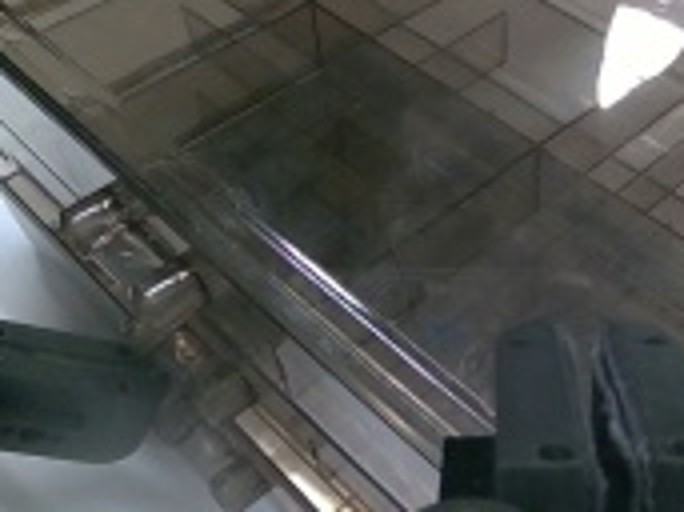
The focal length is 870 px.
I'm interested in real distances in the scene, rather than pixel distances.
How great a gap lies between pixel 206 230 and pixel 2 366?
74 millimetres

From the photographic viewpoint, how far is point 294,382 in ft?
0.495

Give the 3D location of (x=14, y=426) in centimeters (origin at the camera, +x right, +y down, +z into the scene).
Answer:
(-7.0, 3.7, 20.1)

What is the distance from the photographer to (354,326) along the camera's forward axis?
5.02 inches

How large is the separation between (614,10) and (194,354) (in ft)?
0.434

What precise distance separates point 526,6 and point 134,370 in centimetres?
14.2

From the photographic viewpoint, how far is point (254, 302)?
0.138 meters

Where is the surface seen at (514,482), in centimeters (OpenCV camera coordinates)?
(1.5, 2.0, 7.5)

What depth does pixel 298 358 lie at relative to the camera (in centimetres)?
13.9

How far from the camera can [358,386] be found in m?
0.121

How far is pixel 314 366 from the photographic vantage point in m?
0.132

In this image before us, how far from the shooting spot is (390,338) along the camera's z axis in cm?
12.5

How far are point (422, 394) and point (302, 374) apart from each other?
0.158 feet

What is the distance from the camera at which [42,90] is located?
0.178 meters

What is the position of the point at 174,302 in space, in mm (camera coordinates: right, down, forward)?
(-28, 8, 159)

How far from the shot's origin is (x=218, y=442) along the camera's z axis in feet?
0.760
